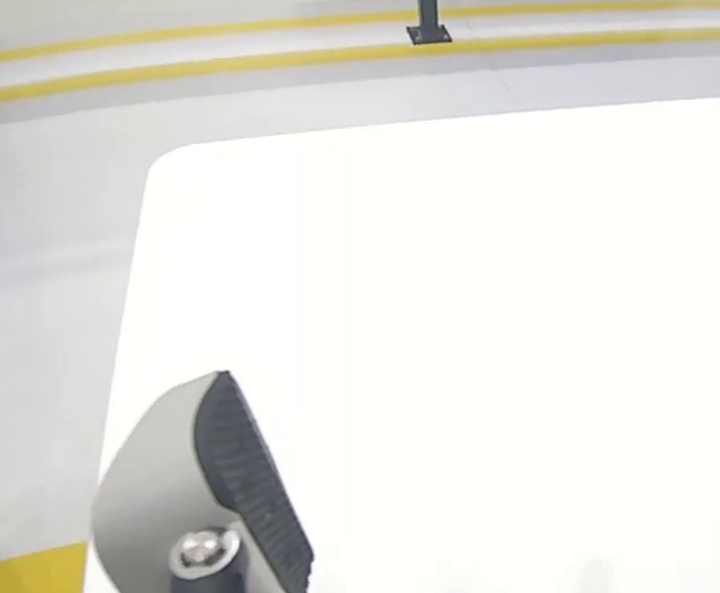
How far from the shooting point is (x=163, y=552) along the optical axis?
8.3 cm

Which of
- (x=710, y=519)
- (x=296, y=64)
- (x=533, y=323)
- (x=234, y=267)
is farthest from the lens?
(x=296, y=64)

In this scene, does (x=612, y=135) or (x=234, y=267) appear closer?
(x=234, y=267)

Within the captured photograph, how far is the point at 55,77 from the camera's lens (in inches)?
78.07

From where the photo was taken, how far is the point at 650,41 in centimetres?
184.1

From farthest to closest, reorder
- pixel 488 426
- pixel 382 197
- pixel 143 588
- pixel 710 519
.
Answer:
pixel 382 197
pixel 488 426
pixel 710 519
pixel 143 588

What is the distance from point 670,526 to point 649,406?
0.208ft

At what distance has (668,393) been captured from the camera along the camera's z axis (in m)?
0.250

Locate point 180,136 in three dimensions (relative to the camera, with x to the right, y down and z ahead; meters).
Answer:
(-0.477, -0.429, 1.743)

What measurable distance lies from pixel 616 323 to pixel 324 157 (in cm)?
25.1

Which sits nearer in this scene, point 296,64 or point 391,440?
point 391,440

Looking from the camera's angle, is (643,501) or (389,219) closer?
(643,501)

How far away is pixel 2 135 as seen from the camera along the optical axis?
192.6 cm

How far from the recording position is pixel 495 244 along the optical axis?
35.0cm

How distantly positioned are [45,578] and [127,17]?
1646mm

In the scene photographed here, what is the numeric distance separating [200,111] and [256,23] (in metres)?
0.389

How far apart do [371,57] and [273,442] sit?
1.802 meters

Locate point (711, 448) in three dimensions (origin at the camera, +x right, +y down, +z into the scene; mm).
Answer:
(161, 68, 224)

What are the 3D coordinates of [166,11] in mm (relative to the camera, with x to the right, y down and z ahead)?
(-559, -837, 1939)

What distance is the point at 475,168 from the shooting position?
16.26 inches

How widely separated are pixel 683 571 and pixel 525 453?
8.4 centimetres

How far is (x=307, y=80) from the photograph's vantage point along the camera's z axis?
184.6cm

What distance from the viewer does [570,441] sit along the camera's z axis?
0.787 ft
